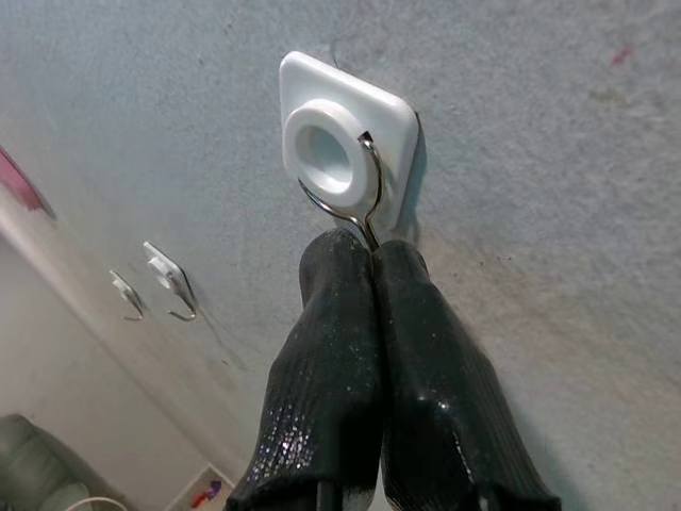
1. Compute the depth of the spot at pixel (x=396, y=126) in camera coordinates. (in centimetres) Tell me briefly.
Estimated at 11 centimeters.
2. Camera distance of the spot at pixel (x=193, y=22), in centimetres? Tell me briefly.
It's about 16 centimeters away.
3. How far into the scene is the spot at pixel (x=301, y=103), counting from the camera, in centimetres? Tell me briefly.
Maybe 13 centimeters.
4. What is the depth value of the spot at pixel (x=270, y=44), in centimetres? Tell me briefly.
About 13 centimeters from the camera.
5. what is distance between the spot at pixel (x=270, y=44) and the spot at pixel (x=435, y=331)
(in centimetres) Tell me briefly.
The distance is about 11 centimeters.
6. Tell me whether the spot at pixel (x=643, y=157) is closer to the camera than the spot at pixel (x=271, y=43).
yes
7. Is the spot at pixel (x=435, y=331) more than 3 centimeters from where the picture was taken?
yes
